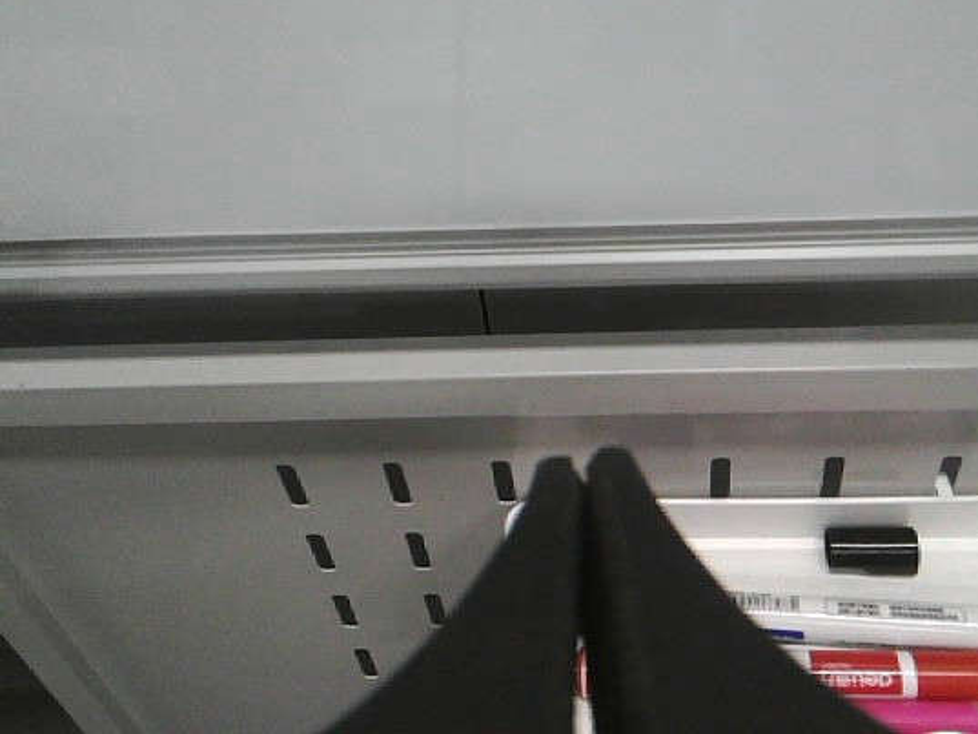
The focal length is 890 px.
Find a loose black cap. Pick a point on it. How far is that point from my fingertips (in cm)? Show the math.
Where the fingertips would meet: pixel (594, 520), depth ≈ 11.7 cm
Loose black cap: pixel (871, 549), depth ≈ 32.7 cm
Forward = object depth − fingertip depth = 32.7 − 11.7 = 21.0 cm
Right of the fingertips ≈ 10.2 cm
Down from the fingertips ≈ 6.7 cm
Straight-line distance = √(forward² + right² + down²) = √(21.0² + 10.2² + 6.7²) = 24.3 cm
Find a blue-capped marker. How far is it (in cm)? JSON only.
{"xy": [909, 623], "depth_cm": 30.1}
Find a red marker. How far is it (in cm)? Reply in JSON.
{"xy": [909, 672], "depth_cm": 28.7}
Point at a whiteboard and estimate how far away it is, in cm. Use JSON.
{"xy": [547, 40], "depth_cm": 22.5}
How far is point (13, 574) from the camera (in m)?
0.378
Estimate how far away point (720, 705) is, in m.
0.063
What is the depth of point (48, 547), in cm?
37.1
